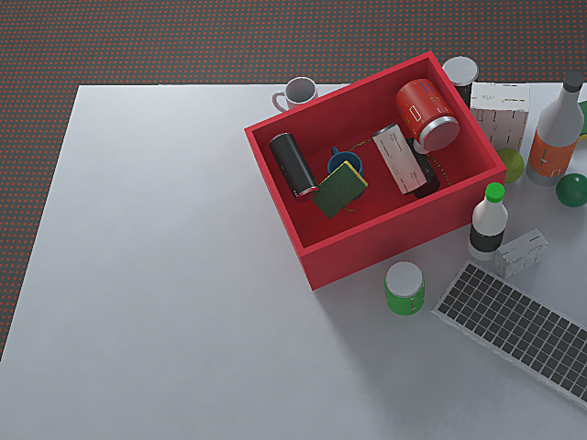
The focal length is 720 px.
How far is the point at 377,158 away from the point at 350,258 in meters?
0.274

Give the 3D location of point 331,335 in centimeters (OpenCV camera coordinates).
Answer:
(7.2, 21.9, 136.6)

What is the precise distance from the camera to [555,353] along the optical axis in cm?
127.1

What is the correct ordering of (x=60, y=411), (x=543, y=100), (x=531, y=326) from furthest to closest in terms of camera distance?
(x=543, y=100) → (x=60, y=411) → (x=531, y=326)

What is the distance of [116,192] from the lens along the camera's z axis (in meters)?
1.584

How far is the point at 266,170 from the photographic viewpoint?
134.9 cm

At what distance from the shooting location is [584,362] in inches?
49.46

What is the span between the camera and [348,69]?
8.697 ft

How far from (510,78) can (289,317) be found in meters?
1.533

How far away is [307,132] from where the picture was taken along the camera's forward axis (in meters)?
1.469

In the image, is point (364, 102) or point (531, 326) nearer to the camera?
point (531, 326)

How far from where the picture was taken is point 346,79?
8.636 feet

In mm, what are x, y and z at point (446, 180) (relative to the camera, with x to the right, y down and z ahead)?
(313, -82, 1469)

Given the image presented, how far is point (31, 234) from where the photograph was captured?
100.21 inches

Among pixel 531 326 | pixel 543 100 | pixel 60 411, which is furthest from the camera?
pixel 543 100

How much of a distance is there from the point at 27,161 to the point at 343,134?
160.4 centimetres

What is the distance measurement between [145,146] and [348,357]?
67.5cm

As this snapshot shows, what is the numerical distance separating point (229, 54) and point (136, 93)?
3.703 ft

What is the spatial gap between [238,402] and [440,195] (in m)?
0.532

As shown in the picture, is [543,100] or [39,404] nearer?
[39,404]

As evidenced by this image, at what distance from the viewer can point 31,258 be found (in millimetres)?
1542

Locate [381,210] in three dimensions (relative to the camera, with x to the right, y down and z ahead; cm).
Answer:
(17.8, -2.0, 146.2)
